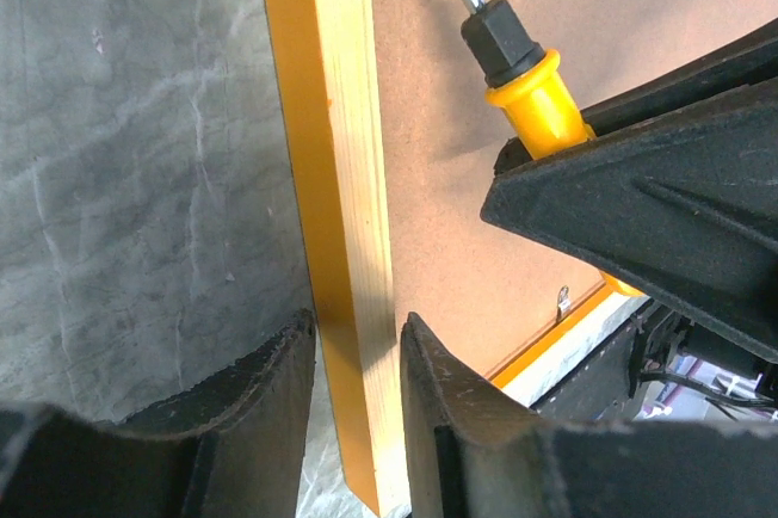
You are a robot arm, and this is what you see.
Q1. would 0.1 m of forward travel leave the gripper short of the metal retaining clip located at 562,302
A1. no

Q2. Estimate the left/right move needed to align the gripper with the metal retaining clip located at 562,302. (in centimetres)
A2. It's 9.8 cm to the right.

